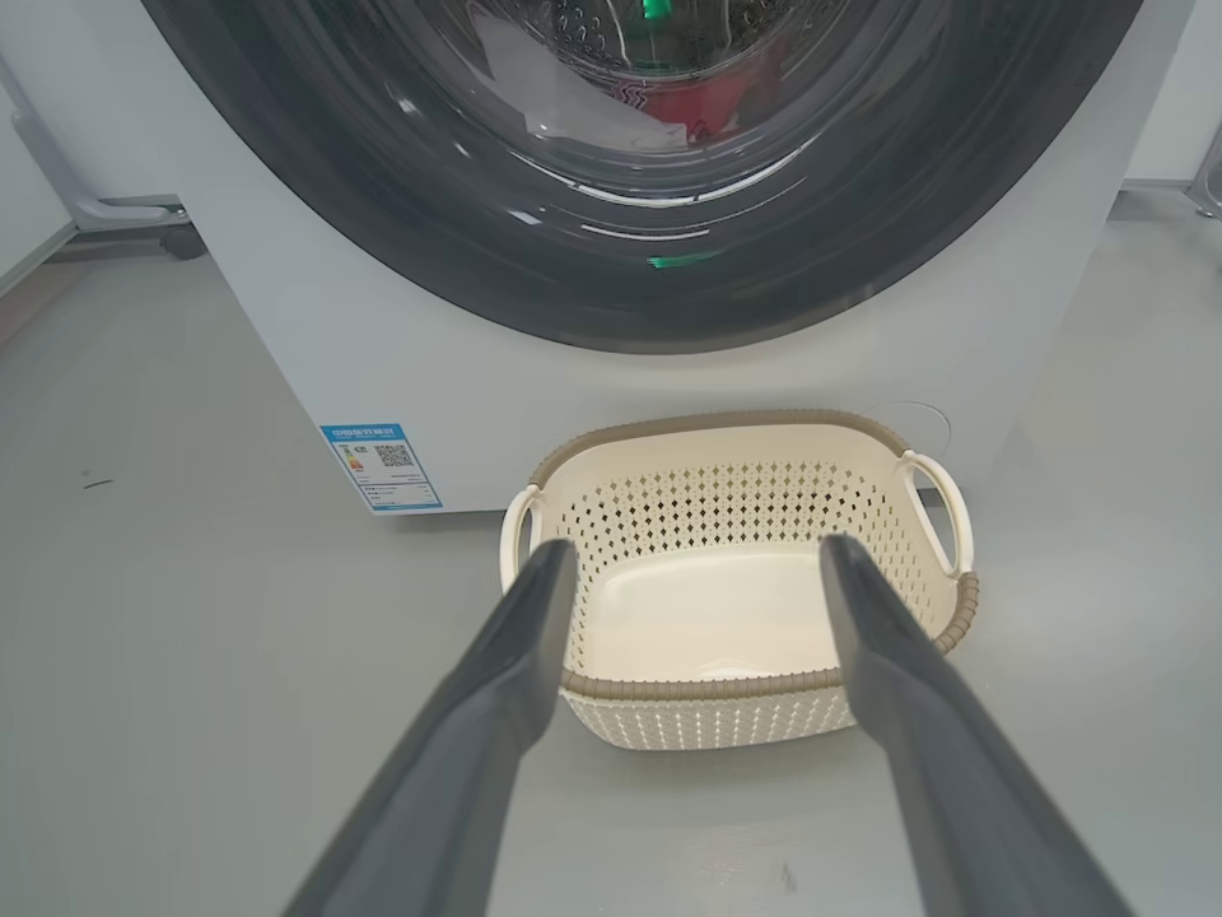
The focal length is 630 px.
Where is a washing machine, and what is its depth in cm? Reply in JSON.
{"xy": [577, 214], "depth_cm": 30.1}
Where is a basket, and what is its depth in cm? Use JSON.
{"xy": [695, 501], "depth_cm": 42.9}
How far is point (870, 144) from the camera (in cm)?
29.7
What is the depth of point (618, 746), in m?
0.383
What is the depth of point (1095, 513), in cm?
51.2
